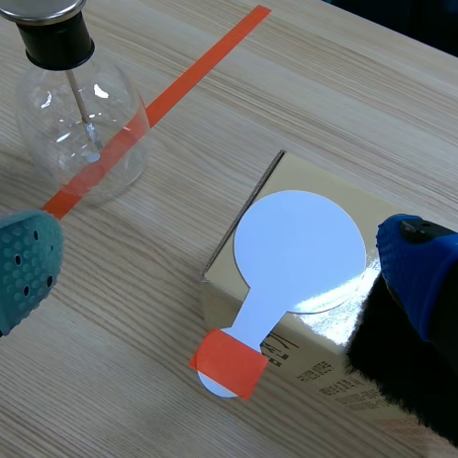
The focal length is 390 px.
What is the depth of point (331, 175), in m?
0.228
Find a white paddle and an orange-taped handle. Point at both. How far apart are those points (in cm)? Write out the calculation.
White paddle: at (299, 251), depth ≈ 20.1 cm
Orange-taped handle: at (230, 363), depth ≈ 17.1 cm
Gap in the image plane ≈ 5.8 cm
Depth gap = 20.1 - 17.1 = 3.0 cm
Straight-line distance = √(gap in the image plane² + depth gap²) = √(5.8² + 3.0²) = 6.5 cm
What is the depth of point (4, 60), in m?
0.394
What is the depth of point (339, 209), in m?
0.215
